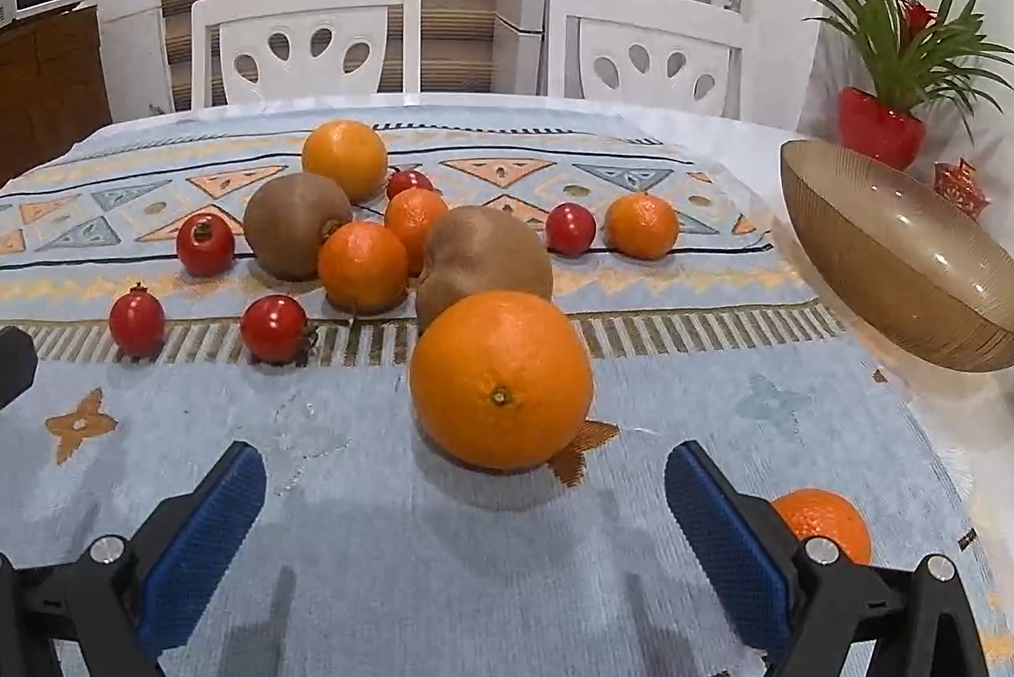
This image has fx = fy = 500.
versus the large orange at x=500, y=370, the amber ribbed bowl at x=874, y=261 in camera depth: farther
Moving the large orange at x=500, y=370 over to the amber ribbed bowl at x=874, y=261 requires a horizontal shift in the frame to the right.
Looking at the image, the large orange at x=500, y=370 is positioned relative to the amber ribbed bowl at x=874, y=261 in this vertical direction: down.
